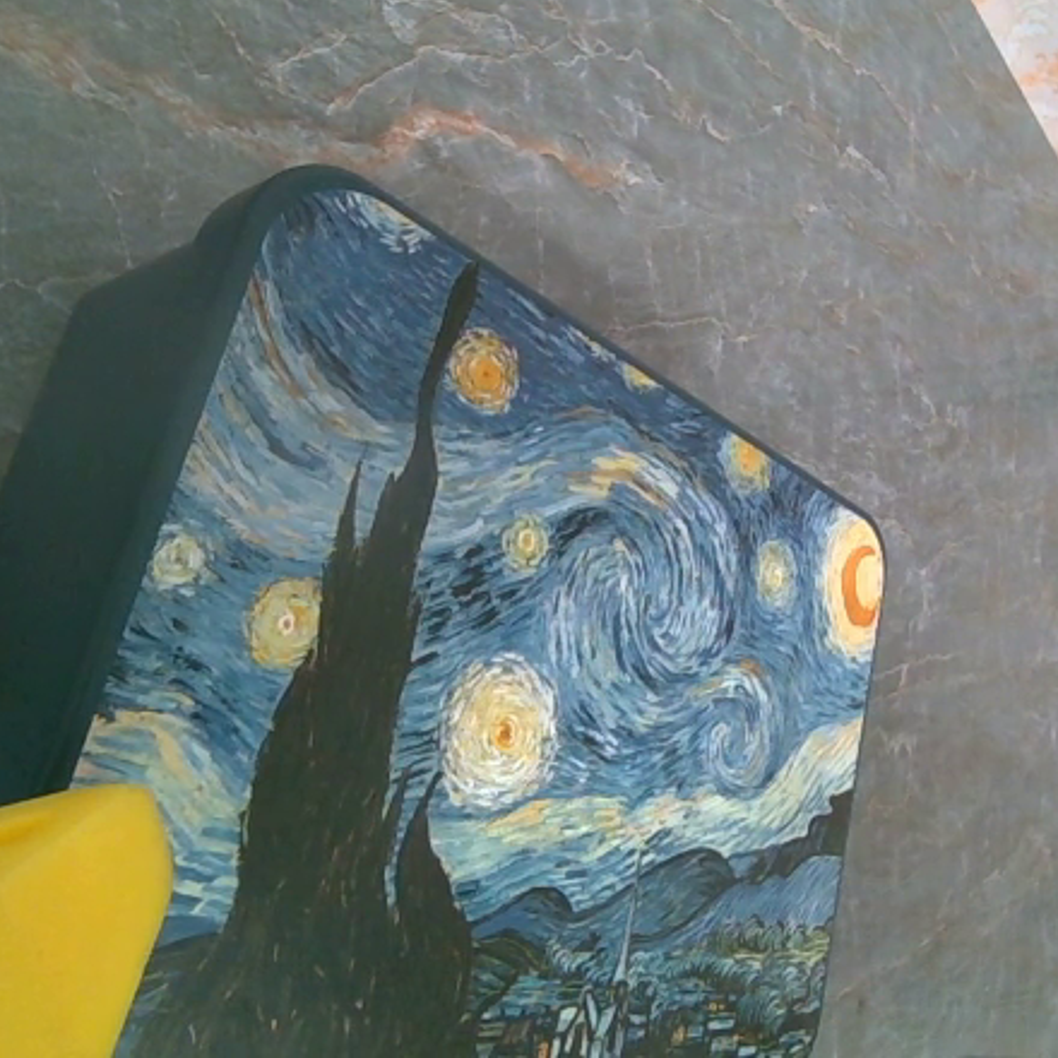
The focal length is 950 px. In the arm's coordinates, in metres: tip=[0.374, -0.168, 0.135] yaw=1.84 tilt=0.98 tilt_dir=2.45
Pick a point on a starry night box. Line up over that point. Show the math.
Starry night box: pixel (472, 650)
Where the gripper would land: (356, 759)
Error right in the picture ≈ 0.020 m
Error up in the picture ≈ 0.013 m
Picture right, in the arm's axes = (cos(yaw), sin(yaw)) = (cos(1.84), sin(1.84)) = (-0.266, 0.964)
Picture up, in the arm's axes = (-sin(yaw), cos(yaw)) = (-0.964, -0.266)
Move = error right · picture right + error up · picture up = 0.020 · (-0.266, 0.964) + 0.013 · (-0.964, -0.266) = (-0.018, 0.016) m
Goal = tip + move = (0.374, -0.168) + (-0.018, 0.016) = (0.356, -0.152) m
Length of the move = √((-0.018)² + 0.016²) = 0.024 m
Lined up already (within 0.02 m)? 0.024 ≥ 0.02, so no
